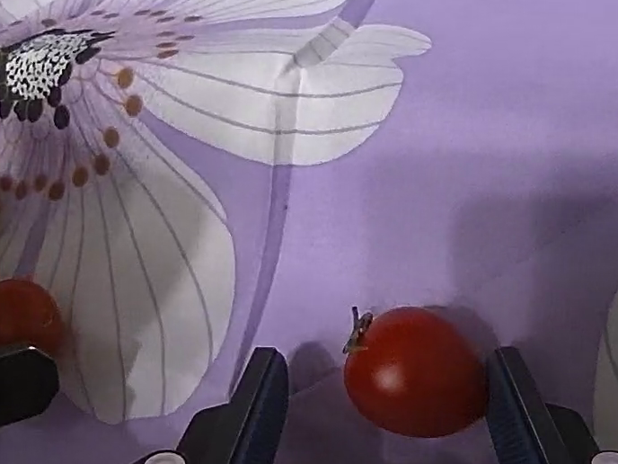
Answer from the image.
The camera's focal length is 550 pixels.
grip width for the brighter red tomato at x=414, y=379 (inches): 1
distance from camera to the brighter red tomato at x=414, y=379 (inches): 4
